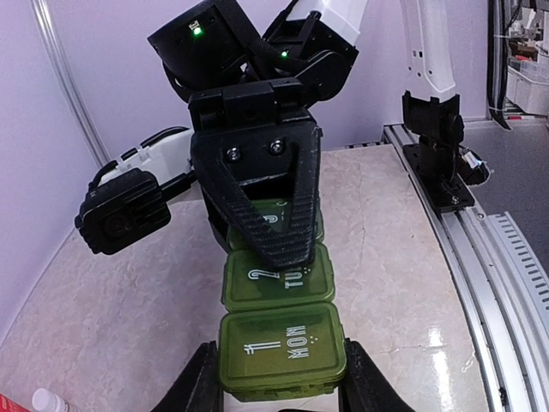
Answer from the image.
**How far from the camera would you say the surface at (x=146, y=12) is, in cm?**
Approximately 52.3 cm.

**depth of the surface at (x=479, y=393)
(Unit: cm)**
The depth is 19.9 cm.

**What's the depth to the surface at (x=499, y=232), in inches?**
Depth: 13.3 in.

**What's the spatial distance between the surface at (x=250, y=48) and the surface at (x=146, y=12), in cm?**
About 50.9 cm.

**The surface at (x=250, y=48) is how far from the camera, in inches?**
It's 8.1 in away.

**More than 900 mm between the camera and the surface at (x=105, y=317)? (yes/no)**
no

